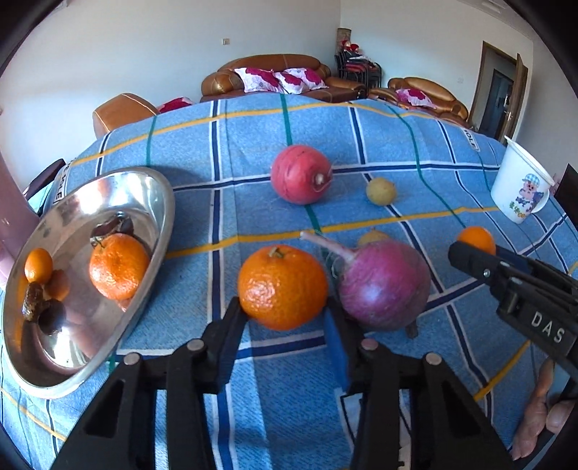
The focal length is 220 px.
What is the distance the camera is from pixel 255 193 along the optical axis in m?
0.20

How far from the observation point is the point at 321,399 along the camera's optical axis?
92 mm

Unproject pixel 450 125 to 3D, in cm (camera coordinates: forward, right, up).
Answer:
(22.7, 25.8, 18.8)

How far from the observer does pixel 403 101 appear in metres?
2.19

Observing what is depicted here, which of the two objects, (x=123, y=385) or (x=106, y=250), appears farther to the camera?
(x=106, y=250)

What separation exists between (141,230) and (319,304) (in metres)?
0.17

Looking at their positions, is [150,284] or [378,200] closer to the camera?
[150,284]

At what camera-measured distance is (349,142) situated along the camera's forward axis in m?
0.21

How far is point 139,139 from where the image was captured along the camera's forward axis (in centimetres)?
19.3

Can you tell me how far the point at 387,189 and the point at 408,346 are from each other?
0.13 meters

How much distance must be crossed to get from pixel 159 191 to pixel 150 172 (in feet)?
0.12

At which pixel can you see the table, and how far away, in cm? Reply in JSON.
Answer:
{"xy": [361, 137], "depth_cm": 21.2}

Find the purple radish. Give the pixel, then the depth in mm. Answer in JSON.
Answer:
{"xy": [385, 286], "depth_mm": 86}

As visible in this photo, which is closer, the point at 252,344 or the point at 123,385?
the point at 123,385

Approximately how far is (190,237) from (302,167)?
102 mm

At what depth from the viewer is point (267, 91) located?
68.05 inches

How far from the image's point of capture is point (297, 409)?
0.09m

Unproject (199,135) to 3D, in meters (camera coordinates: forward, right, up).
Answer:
(0.201, -0.088, 0.118)

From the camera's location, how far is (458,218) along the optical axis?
177 mm

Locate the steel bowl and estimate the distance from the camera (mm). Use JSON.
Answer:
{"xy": [159, 203], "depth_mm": 154}

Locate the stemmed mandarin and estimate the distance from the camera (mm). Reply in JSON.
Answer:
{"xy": [283, 287], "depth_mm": 95}
